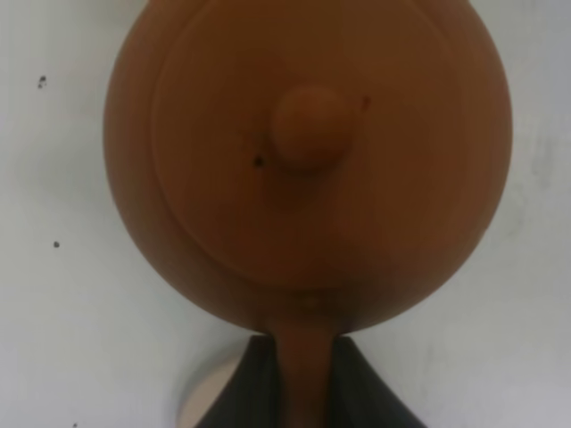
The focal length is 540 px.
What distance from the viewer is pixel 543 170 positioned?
0.206m

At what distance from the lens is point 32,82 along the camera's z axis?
227mm

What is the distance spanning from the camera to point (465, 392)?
0.248 m

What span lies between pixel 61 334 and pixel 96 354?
20 millimetres

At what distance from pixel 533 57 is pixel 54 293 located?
0.743 ft

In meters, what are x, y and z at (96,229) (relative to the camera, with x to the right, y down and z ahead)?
(-0.084, 0.008, 0.246)

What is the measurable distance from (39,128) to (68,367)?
0.118m

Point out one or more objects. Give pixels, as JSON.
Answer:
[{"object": "knobbed lid", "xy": [309, 130]}]

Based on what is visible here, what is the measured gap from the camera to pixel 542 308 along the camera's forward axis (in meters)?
0.225

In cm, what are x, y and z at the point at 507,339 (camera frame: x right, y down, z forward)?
(9.5, 5.5, 23.4)

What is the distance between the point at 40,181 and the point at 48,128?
25mm

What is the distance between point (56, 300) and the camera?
25.9 cm

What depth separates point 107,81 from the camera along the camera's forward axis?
222 millimetres

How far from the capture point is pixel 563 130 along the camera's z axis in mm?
200

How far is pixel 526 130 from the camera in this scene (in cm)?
20.2
